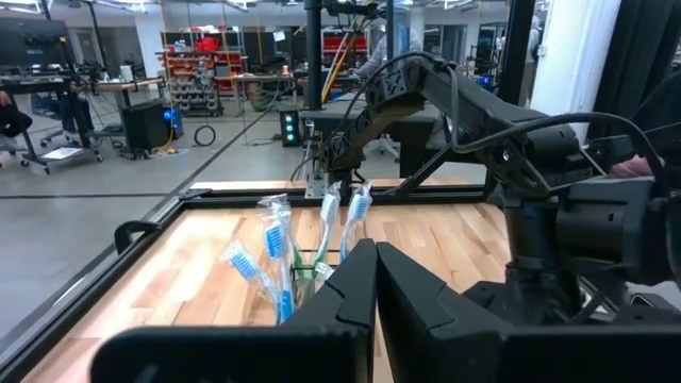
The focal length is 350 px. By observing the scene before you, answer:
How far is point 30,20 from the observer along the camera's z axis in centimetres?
257.1

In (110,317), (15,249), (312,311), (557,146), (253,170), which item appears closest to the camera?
(312,311)

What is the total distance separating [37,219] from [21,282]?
28.08 inches

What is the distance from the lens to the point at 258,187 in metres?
0.841

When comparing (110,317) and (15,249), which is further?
(15,249)

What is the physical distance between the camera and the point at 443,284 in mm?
76

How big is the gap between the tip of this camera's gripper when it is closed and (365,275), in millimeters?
29

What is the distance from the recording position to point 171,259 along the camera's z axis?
1.938 ft

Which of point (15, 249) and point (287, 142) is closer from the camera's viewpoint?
point (15, 249)

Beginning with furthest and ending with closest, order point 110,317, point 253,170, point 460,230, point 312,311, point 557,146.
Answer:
point 253,170 → point 460,230 → point 110,317 → point 557,146 → point 312,311

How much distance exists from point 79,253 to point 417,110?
6.553 feet

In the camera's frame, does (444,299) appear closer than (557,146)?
Yes

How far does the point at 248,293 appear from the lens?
51.3 centimetres

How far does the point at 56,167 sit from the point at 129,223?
3100 mm

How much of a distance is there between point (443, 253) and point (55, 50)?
3.467 metres

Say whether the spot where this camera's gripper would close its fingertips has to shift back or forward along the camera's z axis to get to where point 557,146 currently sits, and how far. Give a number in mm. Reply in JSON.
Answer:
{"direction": "forward", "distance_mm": 211}

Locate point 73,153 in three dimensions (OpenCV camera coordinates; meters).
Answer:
(-2.332, -0.355, 2.947)

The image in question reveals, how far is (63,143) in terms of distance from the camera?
3162 millimetres

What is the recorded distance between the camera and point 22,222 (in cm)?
206.2

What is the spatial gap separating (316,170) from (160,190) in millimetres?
2093

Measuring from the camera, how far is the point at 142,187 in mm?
2523

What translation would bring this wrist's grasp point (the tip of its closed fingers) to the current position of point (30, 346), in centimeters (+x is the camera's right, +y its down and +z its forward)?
(-37.8, 15.9, 29.2)

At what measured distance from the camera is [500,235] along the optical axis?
0.656 meters

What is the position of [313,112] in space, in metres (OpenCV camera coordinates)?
(-0.097, -0.266, 1.112)

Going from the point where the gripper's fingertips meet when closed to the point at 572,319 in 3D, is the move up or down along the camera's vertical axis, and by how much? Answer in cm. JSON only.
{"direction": "down", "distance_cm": 8.7}

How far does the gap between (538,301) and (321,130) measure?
0.883 metres

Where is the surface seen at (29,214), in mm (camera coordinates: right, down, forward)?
(-1994, 124, 2161)
